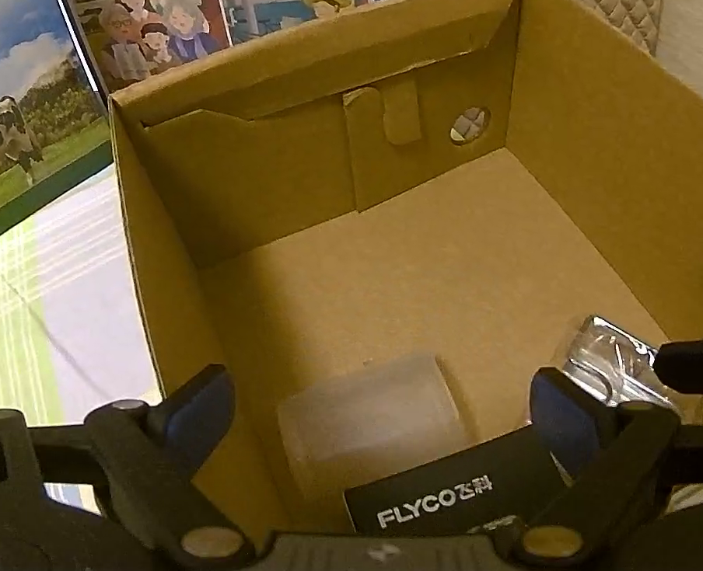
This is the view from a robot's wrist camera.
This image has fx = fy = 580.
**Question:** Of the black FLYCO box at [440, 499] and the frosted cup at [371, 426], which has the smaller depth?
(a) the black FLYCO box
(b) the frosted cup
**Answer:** (a) the black FLYCO box

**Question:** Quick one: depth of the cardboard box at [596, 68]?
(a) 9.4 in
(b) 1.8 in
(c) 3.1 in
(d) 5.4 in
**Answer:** (a) 9.4 in

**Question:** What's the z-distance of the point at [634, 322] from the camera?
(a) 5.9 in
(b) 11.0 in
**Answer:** (b) 11.0 in

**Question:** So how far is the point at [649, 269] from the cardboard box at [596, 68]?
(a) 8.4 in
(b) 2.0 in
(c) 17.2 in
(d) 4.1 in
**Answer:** (d) 4.1 in

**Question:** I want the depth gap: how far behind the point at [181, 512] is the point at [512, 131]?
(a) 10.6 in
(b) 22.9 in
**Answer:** (a) 10.6 in

